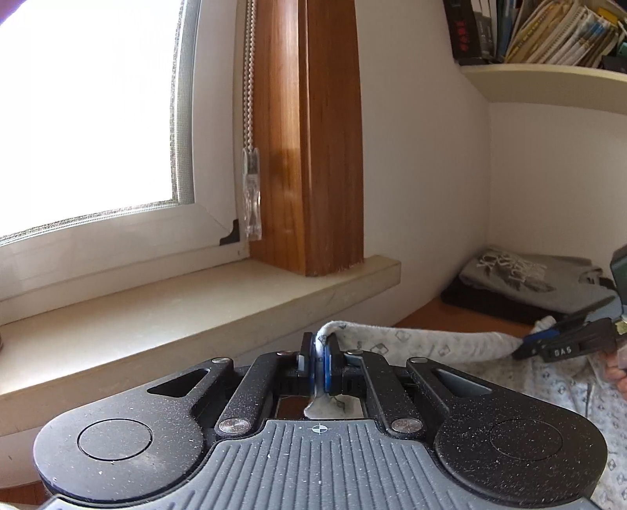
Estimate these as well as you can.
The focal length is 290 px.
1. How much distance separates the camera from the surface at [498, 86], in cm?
48.5
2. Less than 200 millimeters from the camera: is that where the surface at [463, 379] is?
yep
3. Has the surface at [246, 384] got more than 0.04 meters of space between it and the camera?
yep
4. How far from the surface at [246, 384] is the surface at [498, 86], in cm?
74.8
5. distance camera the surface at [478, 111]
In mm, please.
554
